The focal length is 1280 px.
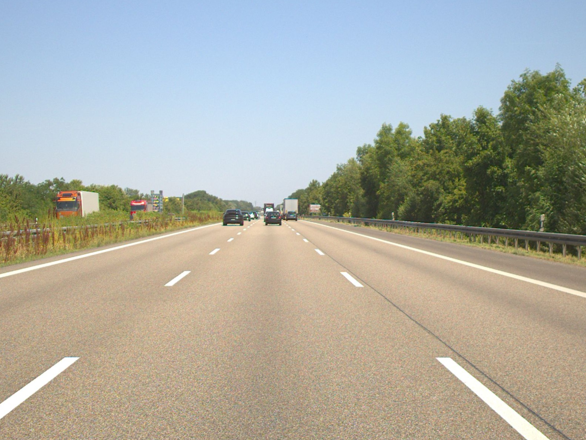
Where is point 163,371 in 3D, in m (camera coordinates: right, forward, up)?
(-1.23, 12.10, -1.43)

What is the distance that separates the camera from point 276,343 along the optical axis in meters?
14.7

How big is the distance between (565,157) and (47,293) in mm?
31445

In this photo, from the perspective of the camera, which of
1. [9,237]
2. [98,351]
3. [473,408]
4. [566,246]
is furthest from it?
[566,246]

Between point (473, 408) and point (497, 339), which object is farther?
point (497, 339)

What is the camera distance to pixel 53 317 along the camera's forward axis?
1795cm

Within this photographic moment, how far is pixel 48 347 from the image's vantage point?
14133mm

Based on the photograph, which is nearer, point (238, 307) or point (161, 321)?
point (161, 321)

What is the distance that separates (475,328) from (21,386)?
7362mm

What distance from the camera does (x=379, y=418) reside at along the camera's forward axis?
30.9ft

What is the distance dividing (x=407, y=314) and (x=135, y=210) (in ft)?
189

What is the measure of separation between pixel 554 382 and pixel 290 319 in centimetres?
690

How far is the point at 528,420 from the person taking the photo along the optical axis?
949 cm

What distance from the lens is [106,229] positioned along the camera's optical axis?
5426 centimetres

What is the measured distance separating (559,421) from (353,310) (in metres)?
10.3

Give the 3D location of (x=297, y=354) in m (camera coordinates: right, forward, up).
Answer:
(0.04, 13.69, -1.43)

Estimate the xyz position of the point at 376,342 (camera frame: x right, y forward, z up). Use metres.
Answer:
(0.98, 15.04, -1.43)

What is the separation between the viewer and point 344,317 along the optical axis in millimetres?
18428

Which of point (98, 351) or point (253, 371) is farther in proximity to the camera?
point (98, 351)

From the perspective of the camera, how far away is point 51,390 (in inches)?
427

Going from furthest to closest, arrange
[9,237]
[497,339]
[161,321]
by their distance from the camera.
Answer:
[9,237]
[161,321]
[497,339]

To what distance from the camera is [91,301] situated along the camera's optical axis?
68.3 feet

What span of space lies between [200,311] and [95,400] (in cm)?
871
